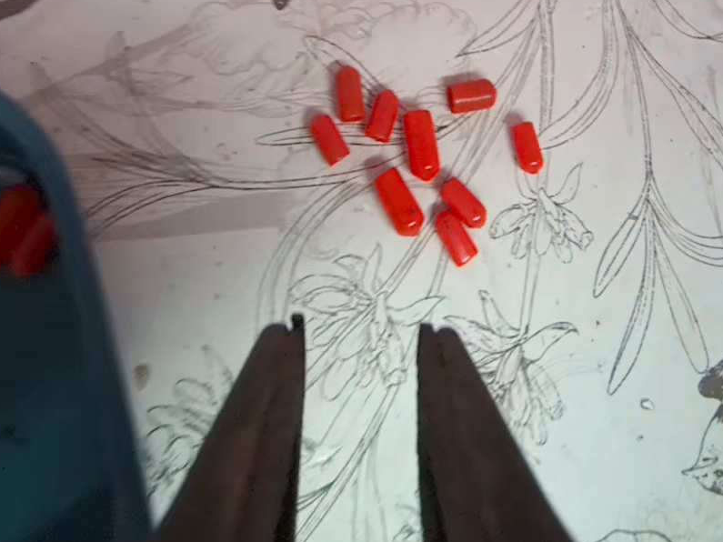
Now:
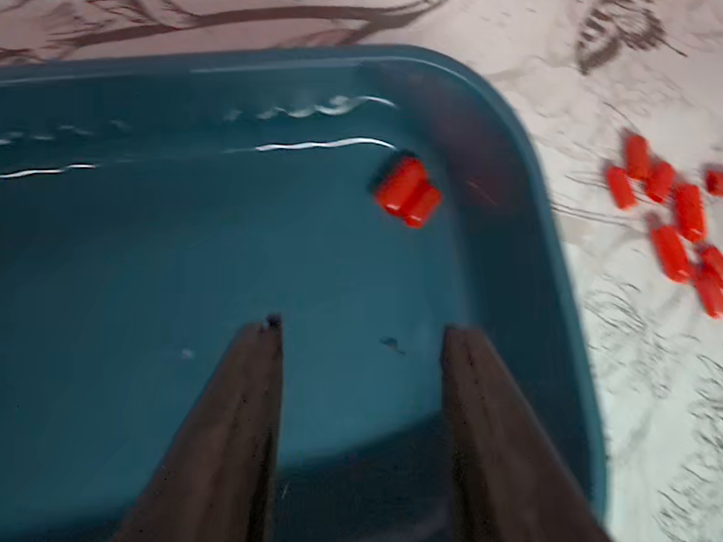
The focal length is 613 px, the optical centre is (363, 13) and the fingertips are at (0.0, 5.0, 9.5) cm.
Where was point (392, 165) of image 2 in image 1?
out of view
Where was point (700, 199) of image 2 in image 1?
[434, 125]
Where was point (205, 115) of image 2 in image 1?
out of view
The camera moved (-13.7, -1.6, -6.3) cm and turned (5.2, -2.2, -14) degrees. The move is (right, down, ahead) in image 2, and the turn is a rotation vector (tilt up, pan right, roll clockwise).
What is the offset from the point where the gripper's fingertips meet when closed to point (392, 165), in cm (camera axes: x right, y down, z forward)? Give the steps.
Same point in image 1: out of view, so can't triangulate
Estimated depth ≈ 26.6 cm
Right of the camera ≈ 1.3 cm
Down from the camera ≈ 6.2 cm
Offset = (right, down, depth) − fingertips = (1.3, 6.2, 26.6) − (0.0, 5.0, 9.5) = (1.3, 1.2, 17.1) cm
Between the fingers? no
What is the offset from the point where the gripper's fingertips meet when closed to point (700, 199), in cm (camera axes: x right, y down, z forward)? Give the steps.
Same point in image 1: (434, 125)
Lens distortion: small
Without the rotation = (434, 125) rotated by (-5.2, 2.2, 14) degrees = (423, 201)
Parallax in x = 423 − 700 = -277 px
Pixels from centre = 423 − 363 = 60 px
Depth = (focal length × move right − pixels from centre × move ahead) / parallax = (613 × (-13.7) − 60 × (-6.3)) / (-277) = (-8398.1 − (-378)) / (-277) = -8020.1 / (-277) = 29.0 cm
Right of the camera ≈ 16.1 cm
Down from the camera ≈ 8.3 cm
Offset = (right, down, depth) − fingertips = (16.1, 8.3, 29.0) − (0.0, 5.0, 9.5) = (16.1, 3.3, 19.5) cm
Between the fingers? no
